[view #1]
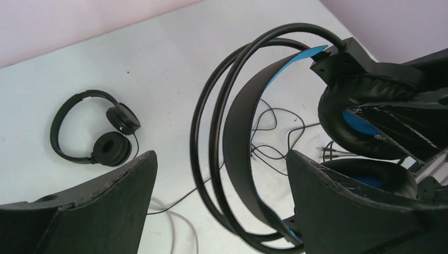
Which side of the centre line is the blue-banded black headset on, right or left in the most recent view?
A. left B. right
A.
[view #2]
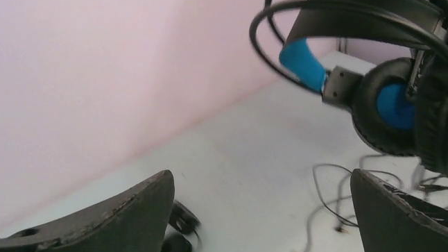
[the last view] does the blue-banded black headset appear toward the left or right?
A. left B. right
B.
